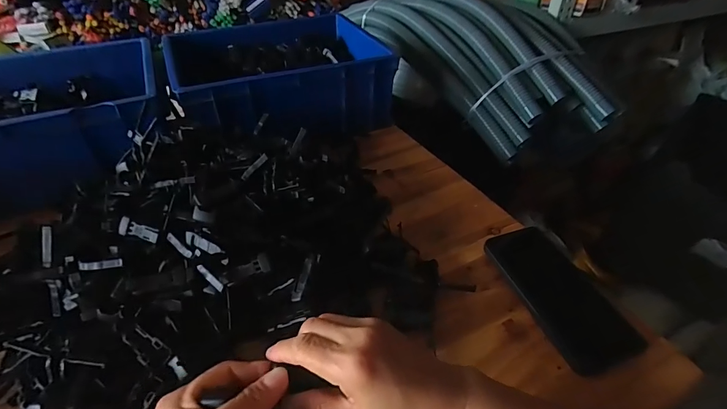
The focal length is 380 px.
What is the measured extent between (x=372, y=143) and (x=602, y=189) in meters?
0.86

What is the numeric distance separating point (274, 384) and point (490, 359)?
205mm

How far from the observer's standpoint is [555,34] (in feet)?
2.50

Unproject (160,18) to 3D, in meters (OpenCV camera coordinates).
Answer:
(-0.817, -0.751, 1.556)

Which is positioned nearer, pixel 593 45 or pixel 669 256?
pixel 593 45

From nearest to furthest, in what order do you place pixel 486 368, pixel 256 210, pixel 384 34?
1. pixel 486 368
2. pixel 256 210
3. pixel 384 34

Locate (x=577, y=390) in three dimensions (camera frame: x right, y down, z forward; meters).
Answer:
(0.183, 0.159, 0.328)

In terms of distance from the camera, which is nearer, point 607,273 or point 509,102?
point 509,102

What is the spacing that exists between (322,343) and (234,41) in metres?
0.62

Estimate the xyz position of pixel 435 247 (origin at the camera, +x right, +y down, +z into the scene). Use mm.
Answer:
(87, 52, 463)

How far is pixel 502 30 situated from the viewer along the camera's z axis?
0.72 metres

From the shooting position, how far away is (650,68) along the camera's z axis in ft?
3.21

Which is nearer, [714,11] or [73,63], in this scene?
[73,63]

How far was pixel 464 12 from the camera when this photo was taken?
0.75m

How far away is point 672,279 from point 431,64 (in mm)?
873

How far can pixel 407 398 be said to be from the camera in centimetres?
23.4

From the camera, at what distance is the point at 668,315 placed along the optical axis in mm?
1068

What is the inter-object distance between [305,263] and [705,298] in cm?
109.1

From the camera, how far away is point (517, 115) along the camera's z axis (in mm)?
686

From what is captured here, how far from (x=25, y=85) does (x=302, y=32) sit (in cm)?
46.5

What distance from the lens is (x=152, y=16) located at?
5.055 ft

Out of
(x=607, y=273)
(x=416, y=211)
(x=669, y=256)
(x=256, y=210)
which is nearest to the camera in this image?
(x=256, y=210)

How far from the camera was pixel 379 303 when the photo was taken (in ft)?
1.28
